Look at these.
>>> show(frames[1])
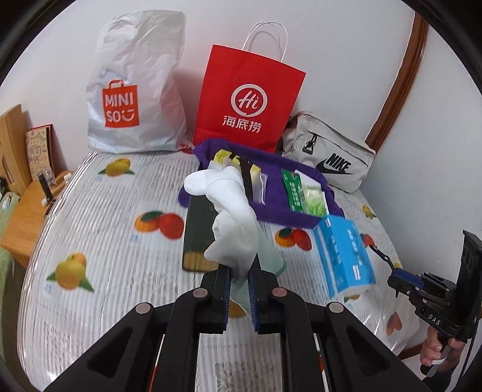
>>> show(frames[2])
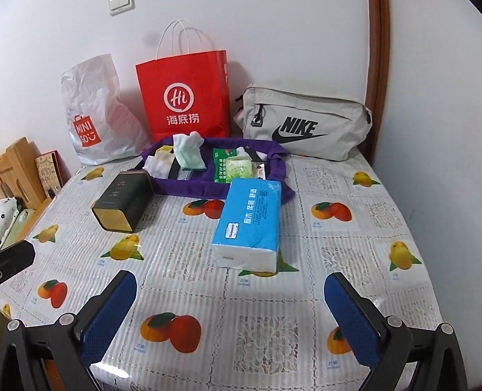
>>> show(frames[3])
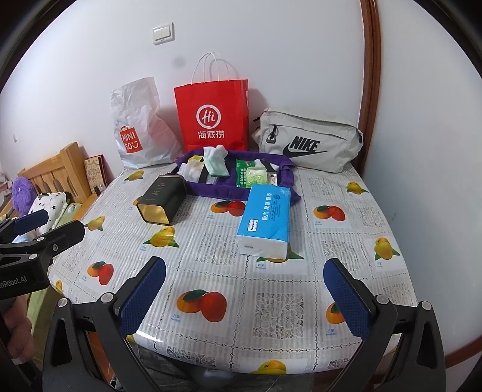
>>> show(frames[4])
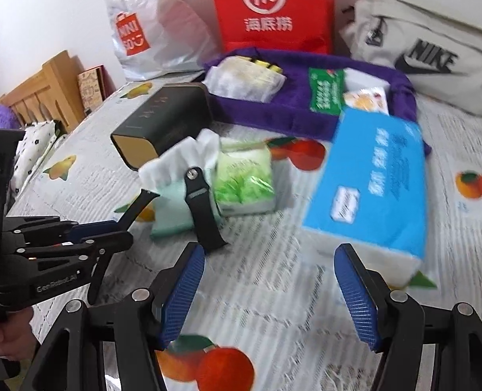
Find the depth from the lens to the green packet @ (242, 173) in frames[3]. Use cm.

51.3 cm

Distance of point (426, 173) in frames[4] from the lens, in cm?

21.8 cm

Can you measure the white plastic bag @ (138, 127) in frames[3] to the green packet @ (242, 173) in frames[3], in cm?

37.8 cm

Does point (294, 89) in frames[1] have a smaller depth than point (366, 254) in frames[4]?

No

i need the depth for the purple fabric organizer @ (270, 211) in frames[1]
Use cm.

33.4 cm

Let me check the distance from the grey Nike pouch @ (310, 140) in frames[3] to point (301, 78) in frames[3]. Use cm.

27.0 cm

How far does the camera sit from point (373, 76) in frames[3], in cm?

45.6 cm

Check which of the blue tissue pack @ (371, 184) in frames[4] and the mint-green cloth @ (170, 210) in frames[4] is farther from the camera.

The mint-green cloth

